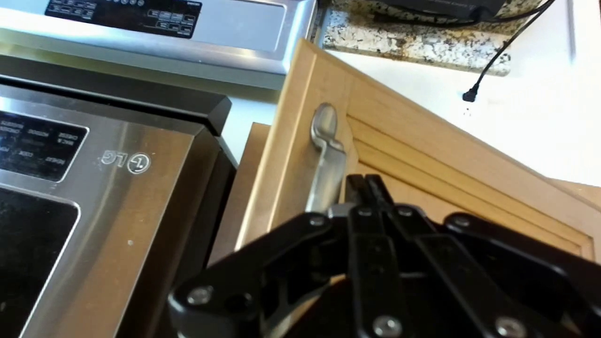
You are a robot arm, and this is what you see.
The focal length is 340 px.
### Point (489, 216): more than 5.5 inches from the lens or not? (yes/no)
yes

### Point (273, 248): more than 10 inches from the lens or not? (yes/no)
no

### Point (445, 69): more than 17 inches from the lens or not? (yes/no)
yes

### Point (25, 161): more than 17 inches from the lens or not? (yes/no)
no

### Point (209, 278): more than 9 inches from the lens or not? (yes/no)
no

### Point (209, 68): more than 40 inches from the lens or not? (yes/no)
no

